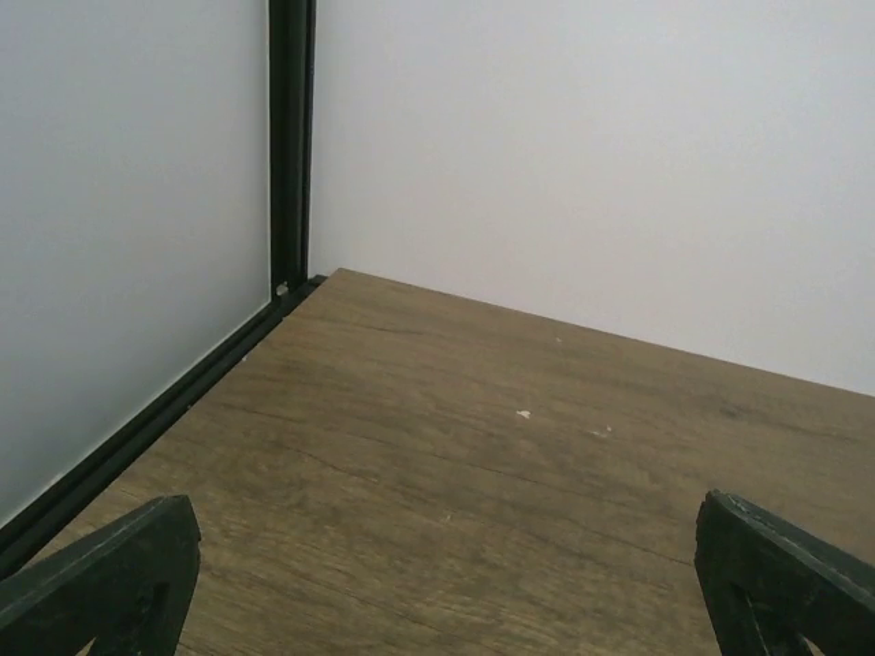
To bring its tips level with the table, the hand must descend 6 in.
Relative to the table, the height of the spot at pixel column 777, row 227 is 5 in.
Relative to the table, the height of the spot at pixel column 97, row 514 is 0 in.
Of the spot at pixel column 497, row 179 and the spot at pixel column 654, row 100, the spot at pixel column 654, row 100 is higher.
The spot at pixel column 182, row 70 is 7 in above the table.
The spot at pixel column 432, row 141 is 6 in above the table.
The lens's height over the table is 9 in.
